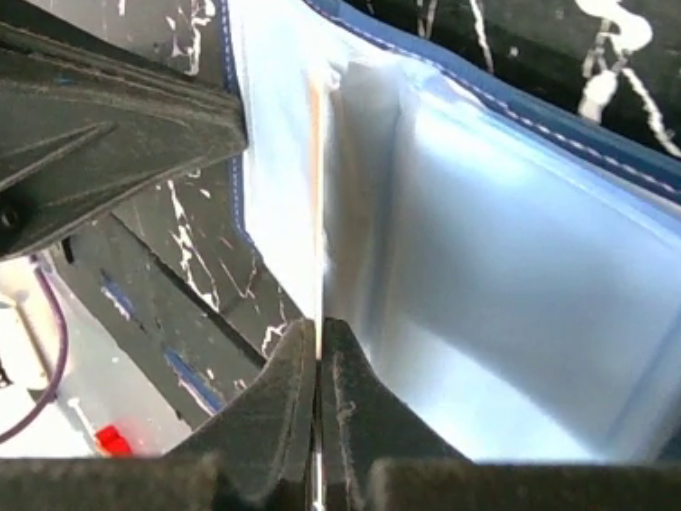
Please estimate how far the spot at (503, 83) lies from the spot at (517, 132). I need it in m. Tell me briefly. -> The actual distance between the spot at (503, 83) and the spot at (517, 132) is close to 0.012m.
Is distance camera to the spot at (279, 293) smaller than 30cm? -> Yes.
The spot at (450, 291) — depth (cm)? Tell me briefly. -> The z-distance from the camera to the spot at (450, 291) is 14.9cm.
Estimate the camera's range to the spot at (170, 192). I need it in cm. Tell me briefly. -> Seen from the camera, the spot at (170, 192) lies at a depth of 28.4cm.
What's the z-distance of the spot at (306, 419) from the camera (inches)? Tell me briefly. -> From the lens, the spot at (306, 419) is about 3.6in away.
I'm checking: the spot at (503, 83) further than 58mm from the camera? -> Yes.
